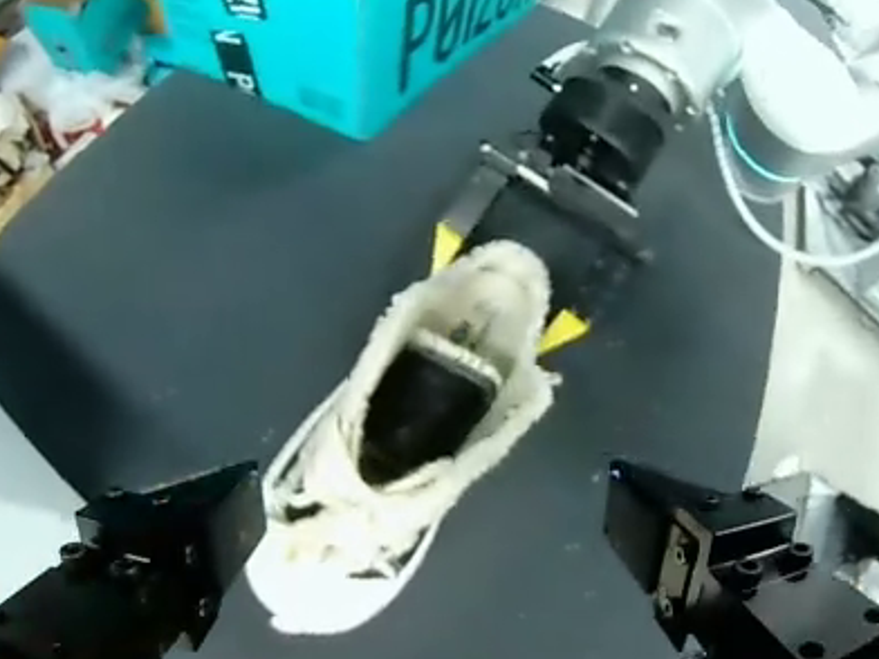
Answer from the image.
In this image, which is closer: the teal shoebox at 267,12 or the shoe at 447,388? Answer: the shoe
